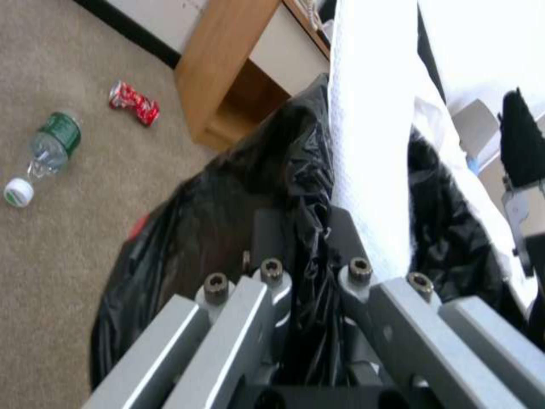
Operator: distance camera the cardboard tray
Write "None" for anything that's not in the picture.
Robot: None
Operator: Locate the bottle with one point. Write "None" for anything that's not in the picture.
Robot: <48, 150>
